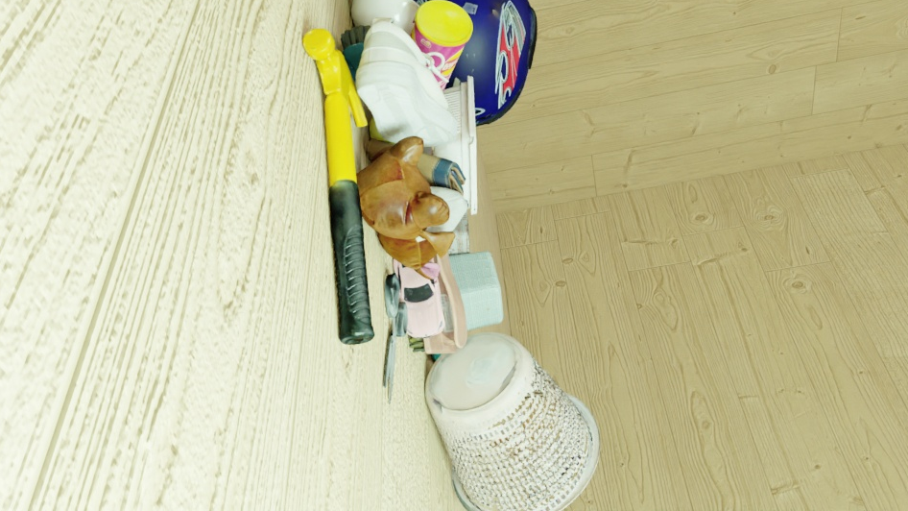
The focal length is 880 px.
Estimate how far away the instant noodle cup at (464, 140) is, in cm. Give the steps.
Opposite edges: (466, 80), (471, 214)
Physical size ~ 18.8 cm
Size in pixels = sqrt((471 - 466)**2 + (214 - 80)**2) = 134 px
Distance from the camera = focal length * physical size / size in pixels = 880 * 18.8 / 134 = 123.5 cm
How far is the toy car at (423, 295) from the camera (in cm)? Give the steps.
Opposite edges: (411, 268), (418, 339)
Physical size ~ 9.0 cm
Size in pixels = sqrt((418 - 411)**2 + (339 - 268)**2) = 71 px
Distance from the camera = focal length * physical size / size in pixels = 880 * 9.0 / 71 = 111.5 cm
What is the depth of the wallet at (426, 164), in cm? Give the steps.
Opposite edges: (364, 145), (465, 181)
Physical size ~ 13.2 cm
Size in pixels = sqrt((465 - 364)**2 + (181 - 145)**2) = 107 px
Distance from the camera = focal length * physical size / size in pixels = 880 * 13.2 / 107 = 108.6 cm
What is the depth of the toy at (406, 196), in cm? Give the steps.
Opposite edges: (382, 148), (430, 263)
Physical size ~ 14.4 cm
Size in pixels = sqrt((430 - 382)**2 + (263 - 148)**2) = 125 px
Distance from the camera = focal length * physical size / size in pixels = 880 * 14.4 / 125 = 101.4 cm
